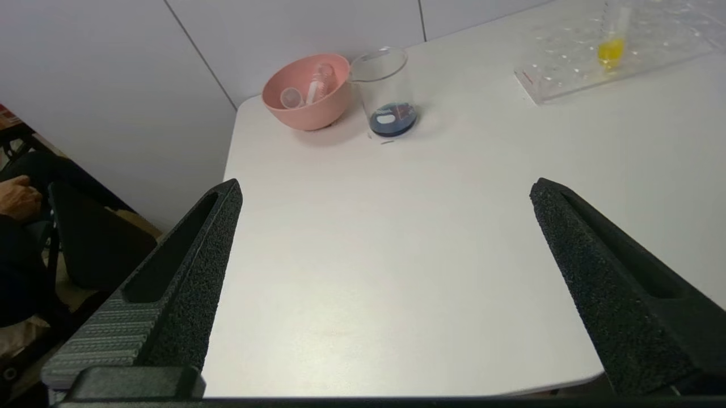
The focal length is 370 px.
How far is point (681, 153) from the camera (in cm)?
39.6
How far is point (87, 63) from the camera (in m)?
0.647
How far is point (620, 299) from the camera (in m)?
0.077
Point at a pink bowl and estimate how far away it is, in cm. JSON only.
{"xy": [309, 113], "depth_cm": 54.2}
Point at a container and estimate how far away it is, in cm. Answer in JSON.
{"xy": [385, 90], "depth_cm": 52.1}
